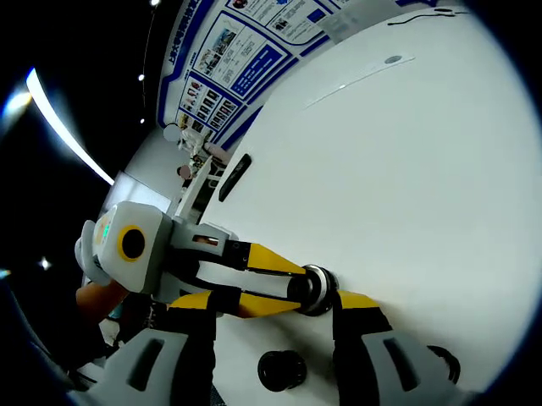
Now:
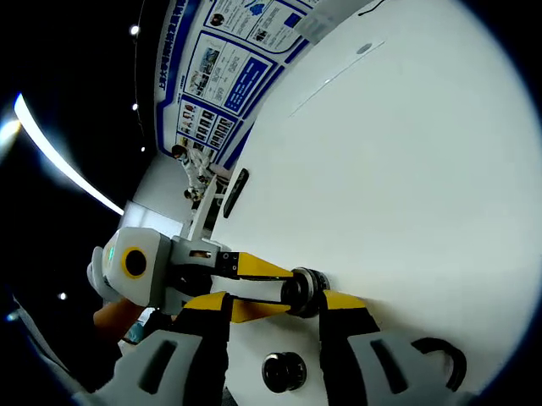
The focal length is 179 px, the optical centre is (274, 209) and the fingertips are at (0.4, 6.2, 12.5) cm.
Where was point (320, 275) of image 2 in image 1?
[331, 274]
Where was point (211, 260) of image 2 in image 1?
[218, 247]
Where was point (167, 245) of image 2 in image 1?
[168, 226]
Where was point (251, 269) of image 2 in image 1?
[264, 262]
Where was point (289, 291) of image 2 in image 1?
[298, 288]
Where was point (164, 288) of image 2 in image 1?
[160, 273]
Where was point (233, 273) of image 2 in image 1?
[242, 264]
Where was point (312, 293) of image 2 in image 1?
[325, 292]
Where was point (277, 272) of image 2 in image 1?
[290, 268]
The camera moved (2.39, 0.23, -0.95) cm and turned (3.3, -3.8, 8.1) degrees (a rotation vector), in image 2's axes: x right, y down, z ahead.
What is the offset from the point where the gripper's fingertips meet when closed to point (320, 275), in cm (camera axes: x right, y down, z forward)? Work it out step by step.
Same point in image 1: (331, 274)
Lens distortion: too large to triangulate
Estimated depth: about 13.2 cm
Right of the camera: about 3.6 cm
Down from the camera: about 5.2 cm
From the fingertips = (right, down, depth) - fingertips = (3.6, 5.2, 13.2) - (0.4, 6.2, 12.5) = (3.2, -1.0, 0.7) cm
Would the fingertips close on that exact spot? maybe
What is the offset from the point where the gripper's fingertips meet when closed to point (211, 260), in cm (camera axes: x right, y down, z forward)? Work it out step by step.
Same point in image 1: (218, 247)
Lens distortion: too large to triangulate
Estimated depth: about 15.2 cm
Right of the camera: about -5.8 cm
Down from the camera: about 4.6 cm
From the fingertips = (right, down, depth) - fingertips = (-5.8, 4.6, 15.2) - (0.4, 6.2, 12.5) = (-6.2, -1.6, 2.7) cm
Would the fingertips close on that exact spot? no
